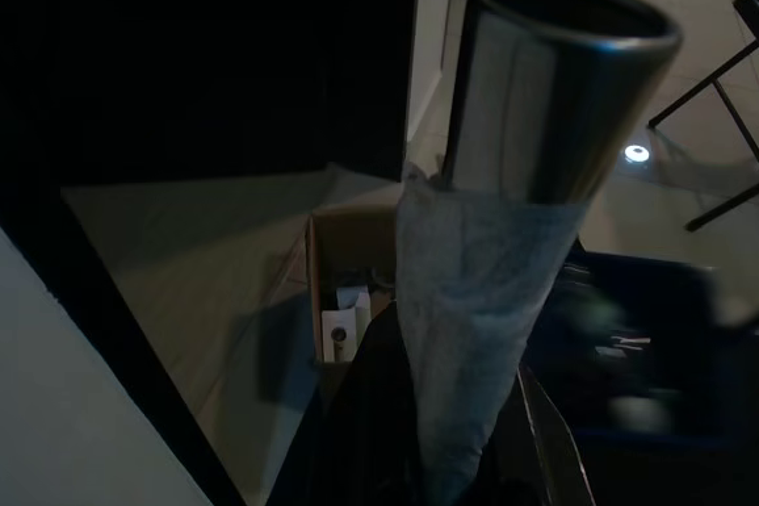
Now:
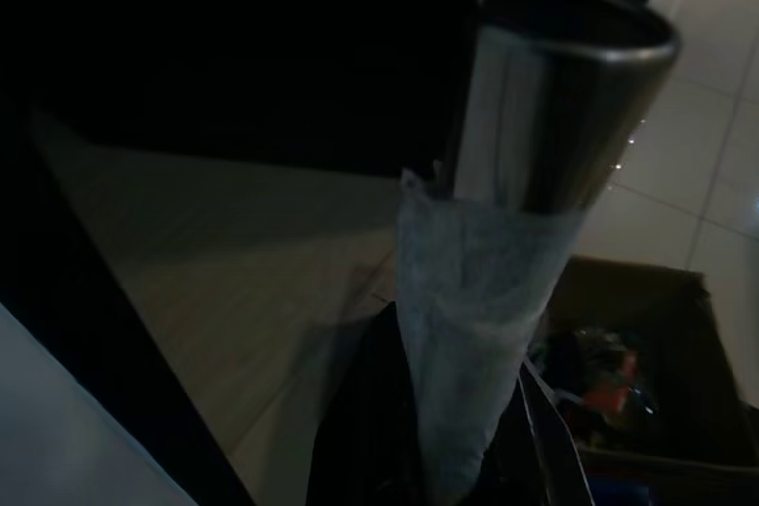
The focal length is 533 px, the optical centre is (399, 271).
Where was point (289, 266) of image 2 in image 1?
[206, 268]
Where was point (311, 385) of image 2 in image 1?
[246, 367]
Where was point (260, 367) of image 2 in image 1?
[195, 361]
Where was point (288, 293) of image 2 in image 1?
[209, 292]
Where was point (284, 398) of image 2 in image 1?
[223, 383]
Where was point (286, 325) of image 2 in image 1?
[213, 320]
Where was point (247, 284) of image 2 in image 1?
[169, 292]
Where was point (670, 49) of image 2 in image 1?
on the gripper
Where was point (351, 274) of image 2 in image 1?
[264, 264]
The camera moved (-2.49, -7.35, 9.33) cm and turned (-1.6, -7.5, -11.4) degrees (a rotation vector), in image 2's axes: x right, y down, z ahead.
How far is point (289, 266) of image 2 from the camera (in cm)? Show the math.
Same point in image 1: (206, 268)
Lens distortion: small
Corrected for the turn = (206, 268) rotated by (1.6, 7.5, 11.4) degrees = (287, 224)
Shift in y = 224 − 266 = -42 px
Pixels from centre = 224 − 271 = -47 px
Depth = (focal length × move down − pixels from centre × move ahead) / shift = (533 × (-7.35) − (-47) × 9.33) / (-42) = (-3917.55 − (-438.51)) / (-42) = -3479.04 / (-42) = 82.8 cm
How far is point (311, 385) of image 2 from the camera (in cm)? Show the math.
Same point in image 1: (246, 367)
Lens distortion: small
Corrected for the turn = (246, 367) rotated by (1.6, 7.5, 11.4) degrees = (305, 325)
Shift in y = 325 − 385 = -60 px
Pixels from centre = 325 − 271 = 54 px
Depth = (focal length × move down − pixels from centre × move ahead) / shift = (533 × (-7.35) − 54 × 9.33) / (-60) = (-3917.55 − 503.82) / (-60) = -4421.37 / (-60) = 73.7 cm
